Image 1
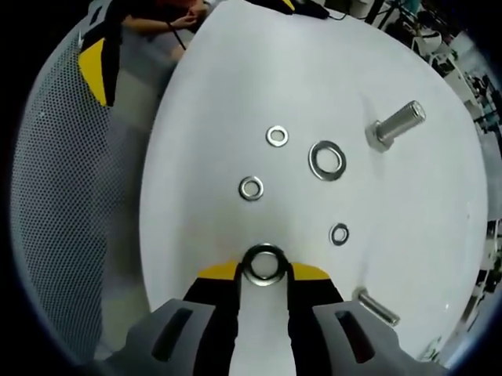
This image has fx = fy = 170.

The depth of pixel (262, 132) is 13cm.
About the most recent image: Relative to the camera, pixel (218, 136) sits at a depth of 13cm.
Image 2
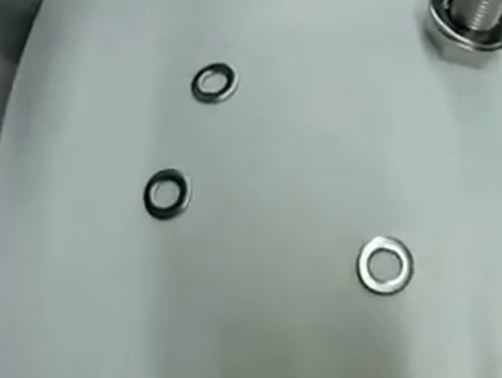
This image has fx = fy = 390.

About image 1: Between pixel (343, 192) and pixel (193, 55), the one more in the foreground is pixel (343, 192).
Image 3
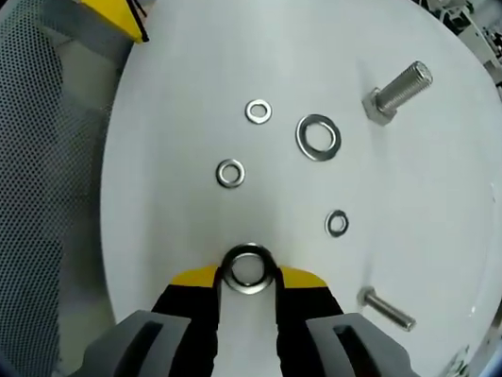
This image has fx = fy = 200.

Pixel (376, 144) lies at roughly 14cm from the camera.
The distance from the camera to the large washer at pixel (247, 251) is 12cm.
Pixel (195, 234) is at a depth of 13cm.
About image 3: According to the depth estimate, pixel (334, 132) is 14cm from the camera.
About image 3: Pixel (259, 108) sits 14cm from the camera.
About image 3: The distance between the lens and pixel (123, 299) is 12cm.
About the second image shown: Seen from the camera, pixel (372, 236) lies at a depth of 12cm.
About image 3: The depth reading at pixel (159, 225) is 13cm.
